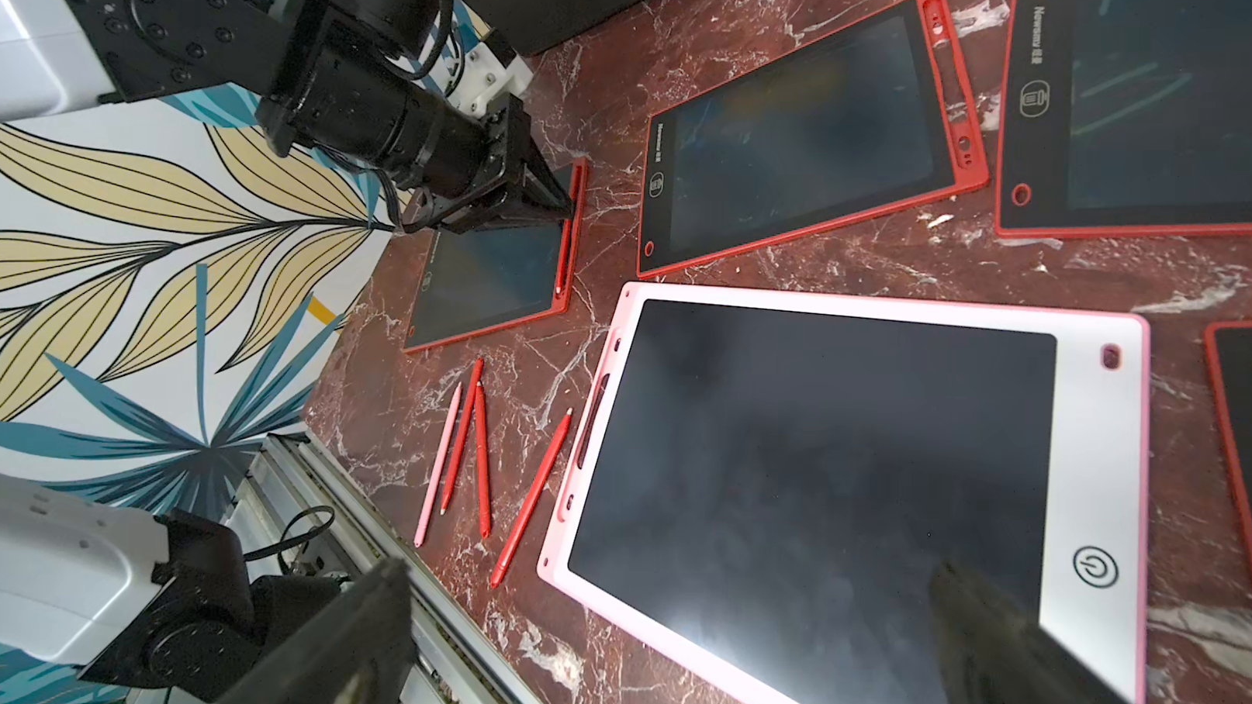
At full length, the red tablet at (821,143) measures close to 22.3 centimeters.
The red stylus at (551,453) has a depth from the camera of 36.1 centimeters.
